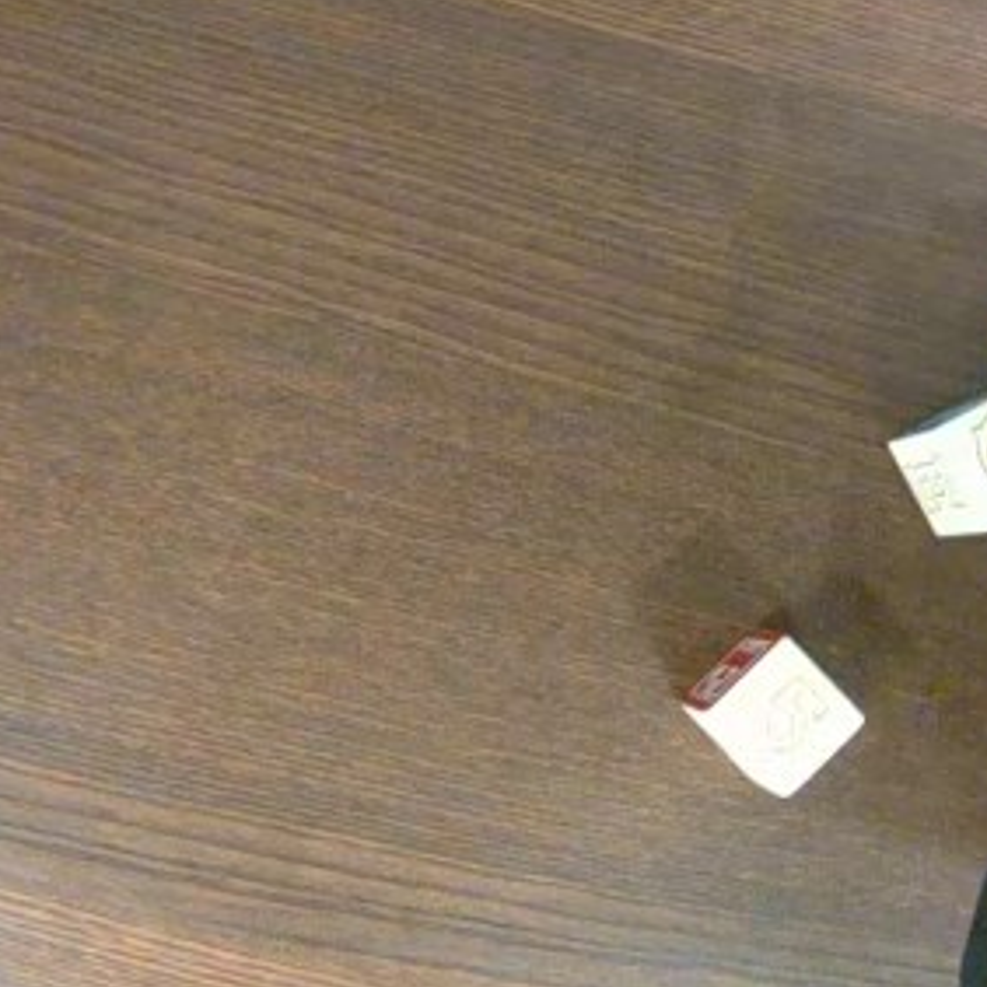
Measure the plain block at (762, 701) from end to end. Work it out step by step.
Physical size ≈ 3.6 cm
Edges: (721, 660), (823, 762)
Size in the image = √((823 − 721)² + (762 − 660)²) = 144 px
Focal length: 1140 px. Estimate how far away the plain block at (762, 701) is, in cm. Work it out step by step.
Distance from the camera = focal length × physical size ÷ size in the image = 1140 × 3.6 ÷ 144 = 28.5 cm
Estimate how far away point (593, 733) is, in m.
0.320
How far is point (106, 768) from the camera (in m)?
0.317
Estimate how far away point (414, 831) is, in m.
0.318
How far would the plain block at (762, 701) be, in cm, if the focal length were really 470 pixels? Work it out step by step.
Distance from the camera = focal length × physical size ÷ size in the image = 470 × 3.6 ÷ 144 = 11.8 cm
